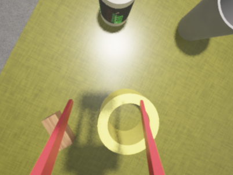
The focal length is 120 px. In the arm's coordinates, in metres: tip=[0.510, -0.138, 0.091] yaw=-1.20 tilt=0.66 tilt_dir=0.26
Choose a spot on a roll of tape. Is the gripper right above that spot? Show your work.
Roll of tape: pixel (126, 138)
Where the gripper would land if it went straight down: (107, 82)
Offset right in the picture ≈ 0.037 m
Offset up in the picture ≈ -0.106 m
Picture right, in the arm's axes = (cos(yaw), sin(yaw)) = (cos(-1.20), sin(-1.20)) = (0.362, -0.932)
Picture up, in the arm's axes = (-sin(yaw), cos(yaw)) = (0.932, 0.362)
Move = offset right * picture right + offset up * picture up = 0.037 * (0.362, -0.932) + (-0.106) * (0.932, 0.362) = (-0.085, -0.073) m
Goal = tip + move = (0.510, -0.138) + (-0.085, -0.073) = (0.425, -0.211) m
Length of the move = sqrt((-0.085)^2 + (-0.073)^2) = 0.112 m
Lined up (within 0.02 m)? 0.112 >= 0.02, so no
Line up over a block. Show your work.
Block: pixel (51, 125)
Where the gripper would land if it went straight down: (107, 82)
Offset right in the picture ≈ -0.103 m
Offset up in the picture ≈ -0.077 m
Picture right, in the arm's axes = (cos(yaw), sin(yaw)) = (cos(-1.20), sin(-1.20)) = (0.362, -0.932)
Picture up, in the arm's axes = (-sin(yaw), cos(yaw)) = (0.932, 0.362)
Move = offset right * picture right + offset up * picture up = -0.103 * (0.362, -0.932) + (-0.077) * (0.932, 0.362) = (-0.109, 0.068) m
Goal = tip + move = (0.510, -0.138) + (-0.109, 0.068) = (0.401, -0.070) m
Length of the move = sqrt((-0.109)^2 + 0.068^2) = 0.128 m
Lined up before moving (within 0.02 m)? 0.128 >= 0.02, so no
